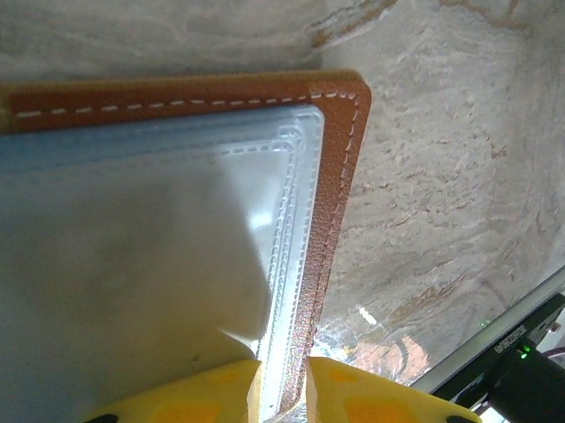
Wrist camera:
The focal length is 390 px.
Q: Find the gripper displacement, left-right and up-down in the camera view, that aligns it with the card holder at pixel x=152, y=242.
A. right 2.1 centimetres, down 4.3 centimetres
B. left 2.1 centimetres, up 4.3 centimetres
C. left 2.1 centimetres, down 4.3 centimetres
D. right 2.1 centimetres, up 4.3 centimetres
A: B.
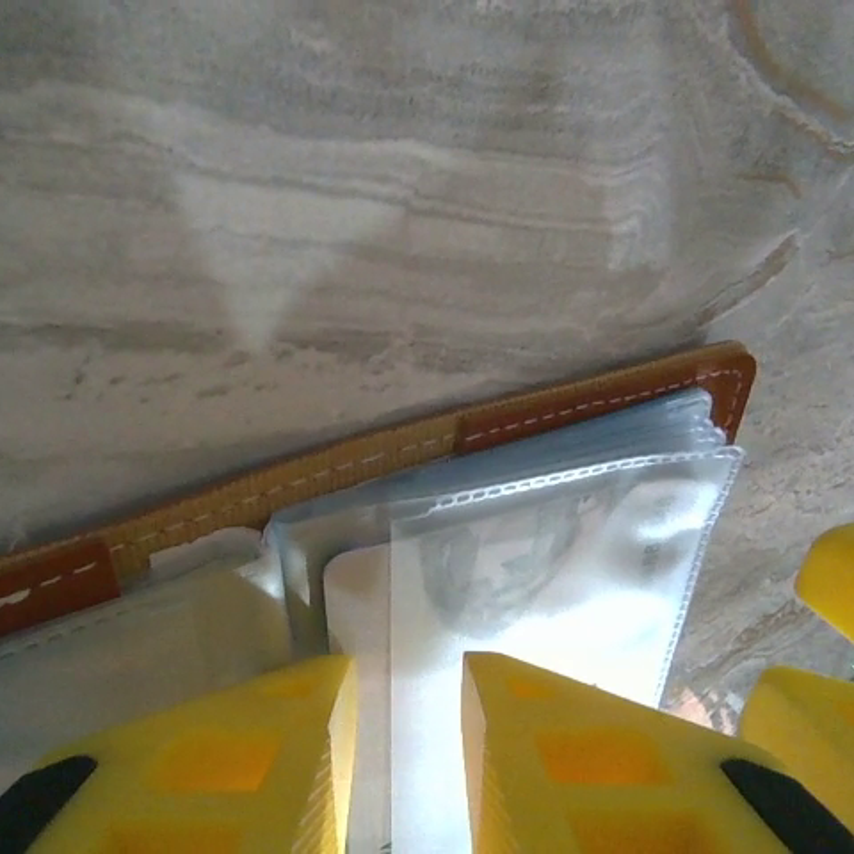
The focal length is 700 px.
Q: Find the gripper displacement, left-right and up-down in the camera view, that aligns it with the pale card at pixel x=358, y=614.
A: Left 0.6 centimetres, up 1.4 centimetres.
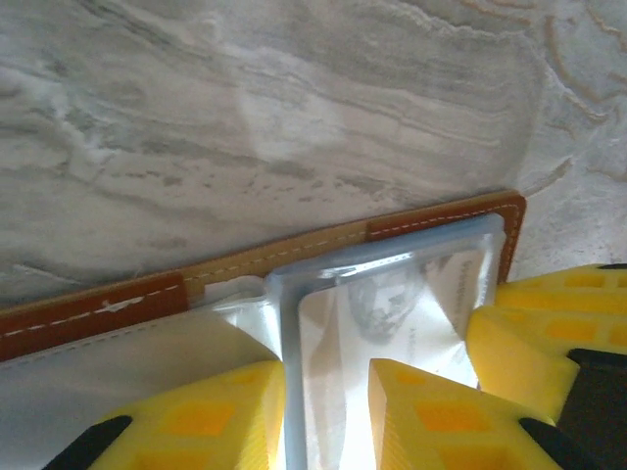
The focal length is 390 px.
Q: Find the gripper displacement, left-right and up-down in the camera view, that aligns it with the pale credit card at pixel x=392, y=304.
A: Right 1.7 centimetres, up 1.4 centimetres.
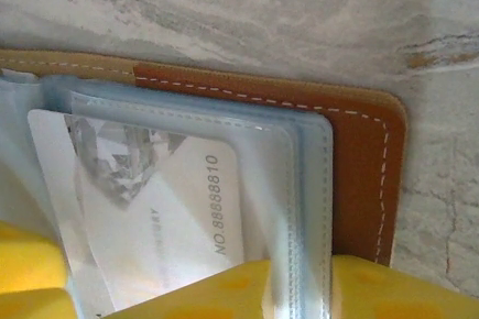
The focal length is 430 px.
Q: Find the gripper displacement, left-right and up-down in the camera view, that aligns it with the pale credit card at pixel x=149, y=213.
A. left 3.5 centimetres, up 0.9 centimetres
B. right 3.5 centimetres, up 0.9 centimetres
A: A.
